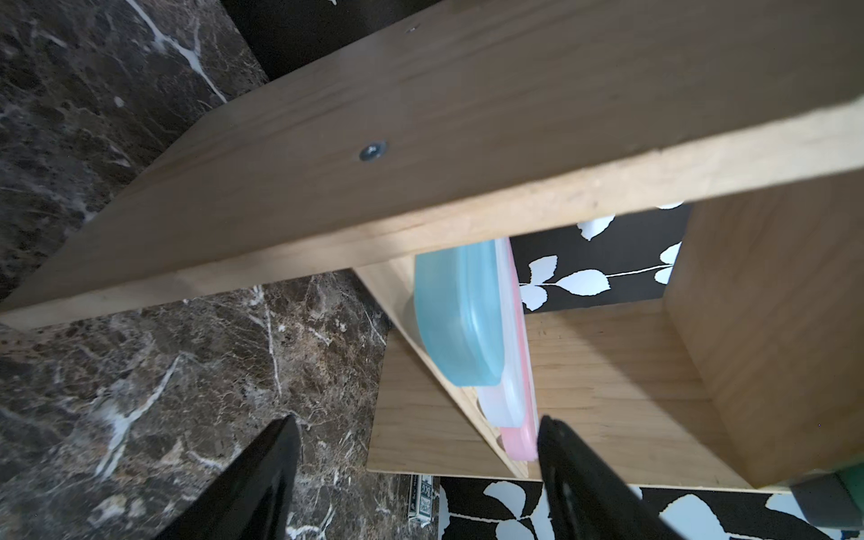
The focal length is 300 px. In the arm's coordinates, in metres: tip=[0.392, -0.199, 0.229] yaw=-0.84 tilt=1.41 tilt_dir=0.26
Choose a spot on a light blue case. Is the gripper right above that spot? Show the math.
Light blue case: at (457, 299)
Where the gripper would land: (34, 453)
Offset right in the image ≈ -0.007 m (measured parallel to the ground, though from here the point appears right of the landing spot)
Offset up in the image ≈ 0.039 m
Image right, in the arm's axes = (cos(yaw), sin(yaw)) = (cos(-0.84), sin(-0.84)) = (0.667, -0.745)
Image up, in the arm's axes = (-sin(yaw), cos(yaw)) = (0.745, 0.667)
Move = offset right × image right + offset up × image up = -0.007 × (0.667, -0.745) + 0.039 × (0.745, 0.667) = (0.024, 0.031) m
New position = tip + move = (0.392, -0.199) + (0.024, 0.031) = (0.416, -0.168) m
Distance to move = √(0.024² + 0.031²) = 0.039 m
Lined up (within 0.02 m)? 0.039 ≥ 0.02, so no
